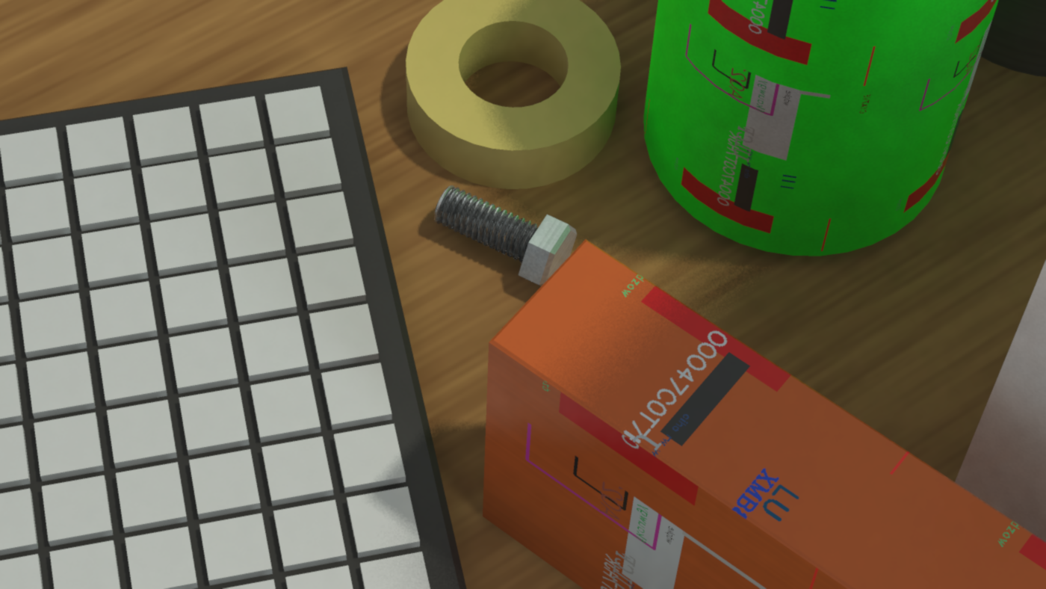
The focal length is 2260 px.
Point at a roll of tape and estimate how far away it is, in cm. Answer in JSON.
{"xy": [509, 132], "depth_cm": 64.3}
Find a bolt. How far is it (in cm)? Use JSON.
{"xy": [508, 233], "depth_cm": 63.2}
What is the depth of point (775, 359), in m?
0.627
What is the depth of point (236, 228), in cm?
62.5
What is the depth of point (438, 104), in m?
0.648
